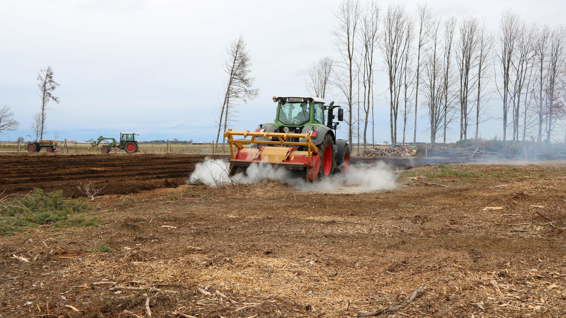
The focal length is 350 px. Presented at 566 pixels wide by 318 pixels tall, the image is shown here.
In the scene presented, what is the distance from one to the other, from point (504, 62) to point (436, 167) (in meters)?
24.8

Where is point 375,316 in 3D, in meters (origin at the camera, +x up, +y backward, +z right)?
(-1.19, -2.68, 0.70)

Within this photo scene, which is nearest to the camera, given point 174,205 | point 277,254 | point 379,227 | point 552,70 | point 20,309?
point 20,309

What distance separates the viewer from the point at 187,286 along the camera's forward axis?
10.4ft

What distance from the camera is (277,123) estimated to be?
36.7ft

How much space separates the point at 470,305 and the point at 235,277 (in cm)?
204

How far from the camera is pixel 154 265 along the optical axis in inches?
145

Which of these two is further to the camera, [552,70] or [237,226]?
[552,70]

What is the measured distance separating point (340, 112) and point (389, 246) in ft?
24.9

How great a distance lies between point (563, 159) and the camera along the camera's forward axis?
76.7 ft

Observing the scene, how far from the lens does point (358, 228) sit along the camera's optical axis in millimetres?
5535

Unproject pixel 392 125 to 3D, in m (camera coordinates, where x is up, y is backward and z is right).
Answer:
(3.25, -34.09, 10.57)

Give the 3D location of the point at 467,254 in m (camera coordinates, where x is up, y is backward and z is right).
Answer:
(-1.12, -4.11, 2.15)

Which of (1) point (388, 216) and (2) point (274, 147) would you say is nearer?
(1) point (388, 216)

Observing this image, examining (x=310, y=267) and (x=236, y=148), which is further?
(x=236, y=148)

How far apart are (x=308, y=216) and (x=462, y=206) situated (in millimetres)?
3336

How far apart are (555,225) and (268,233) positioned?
4.33m

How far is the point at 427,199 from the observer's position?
8.18 metres

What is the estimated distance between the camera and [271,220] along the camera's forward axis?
606 centimetres

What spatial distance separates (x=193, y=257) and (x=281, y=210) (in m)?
3.13

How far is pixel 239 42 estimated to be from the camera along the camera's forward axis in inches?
1278

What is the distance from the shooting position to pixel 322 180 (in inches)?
397

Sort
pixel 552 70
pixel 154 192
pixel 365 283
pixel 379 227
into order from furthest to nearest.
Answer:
pixel 552 70, pixel 154 192, pixel 379 227, pixel 365 283
